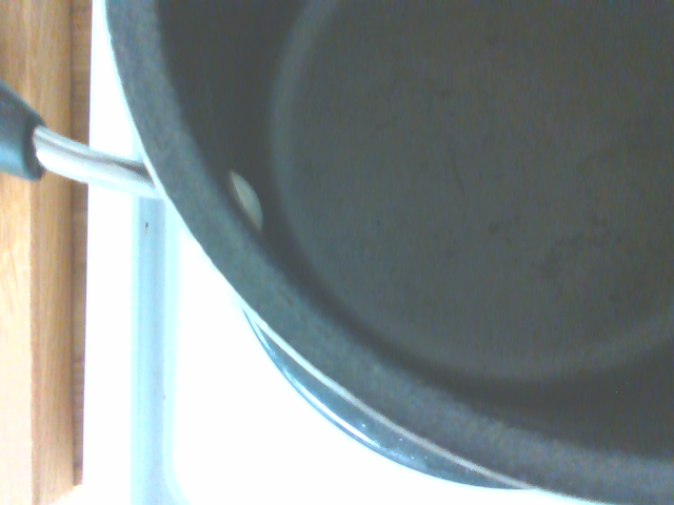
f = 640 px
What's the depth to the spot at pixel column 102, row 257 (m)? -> The camera sees the spot at pixel column 102, row 257 at a depth of 0.20 meters.
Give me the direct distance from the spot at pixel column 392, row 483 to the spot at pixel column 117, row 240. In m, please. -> The distance separating the spot at pixel column 392, row 483 and the spot at pixel column 117, row 240 is roughly 0.11 meters.
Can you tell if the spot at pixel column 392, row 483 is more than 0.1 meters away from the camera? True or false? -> True.
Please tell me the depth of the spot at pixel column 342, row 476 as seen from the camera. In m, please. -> Seen from the camera, the spot at pixel column 342, row 476 lies at a depth of 0.20 meters.
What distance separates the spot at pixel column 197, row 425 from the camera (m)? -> From the viewpoint of this photo, the spot at pixel column 197, row 425 is 0.20 meters away.
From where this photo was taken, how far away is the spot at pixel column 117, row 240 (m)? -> The camera is separated from the spot at pixel column 117, row 240 by 0.20 meters.
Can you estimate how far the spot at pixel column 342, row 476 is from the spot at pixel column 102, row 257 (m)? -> The distance of the spot at pixel column 102, row 257 from the spot at pixel column 342, row 476 is about 0.10 meters.
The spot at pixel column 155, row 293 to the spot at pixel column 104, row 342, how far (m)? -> The distance separating the spot at pixel column 155, row 293 and the spot at pixel column 104, row 342 is roughly 0.02 meters.
